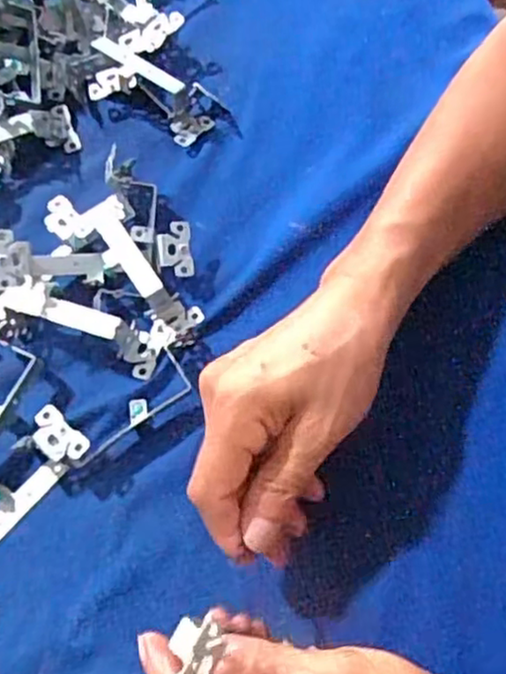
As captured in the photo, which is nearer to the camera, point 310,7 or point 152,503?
point 152,503

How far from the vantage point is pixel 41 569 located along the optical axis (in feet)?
1.225

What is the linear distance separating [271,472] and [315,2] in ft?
1.184

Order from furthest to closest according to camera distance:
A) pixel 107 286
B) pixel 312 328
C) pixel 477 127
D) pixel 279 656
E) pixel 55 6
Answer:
1. pixel 55 6
2. pixel 107 286
3. pixel 477 127
4. pixel 312 328
5. pixel 279 656

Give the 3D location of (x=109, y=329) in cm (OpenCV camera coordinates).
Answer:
(-7.6, -0.5, 37.7)

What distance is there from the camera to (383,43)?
0.458 metres

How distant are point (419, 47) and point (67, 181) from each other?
26.1cm

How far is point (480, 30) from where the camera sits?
1.443 ft

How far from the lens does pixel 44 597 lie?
36.8 centimetres

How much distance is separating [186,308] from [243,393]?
0.120 metres

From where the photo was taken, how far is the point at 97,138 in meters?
0.453

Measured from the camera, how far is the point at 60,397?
1.309 ft

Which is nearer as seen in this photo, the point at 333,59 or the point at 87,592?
the point at 87,592

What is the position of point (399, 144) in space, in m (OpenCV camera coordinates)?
(0.097, -0.128, 0.421)

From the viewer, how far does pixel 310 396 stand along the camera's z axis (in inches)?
12.09

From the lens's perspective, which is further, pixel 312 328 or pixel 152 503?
pixel 152 503

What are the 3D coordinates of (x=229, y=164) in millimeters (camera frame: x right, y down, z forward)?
(-14, -116, 438)

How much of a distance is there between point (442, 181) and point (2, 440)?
10.98 inches

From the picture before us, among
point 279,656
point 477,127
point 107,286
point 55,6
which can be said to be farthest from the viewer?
point 55,6

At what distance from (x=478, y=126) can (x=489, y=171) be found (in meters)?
0.026

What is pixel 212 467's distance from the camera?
1.003 ft

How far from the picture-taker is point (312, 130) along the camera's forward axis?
0.444 metres

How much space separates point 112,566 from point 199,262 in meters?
0.175
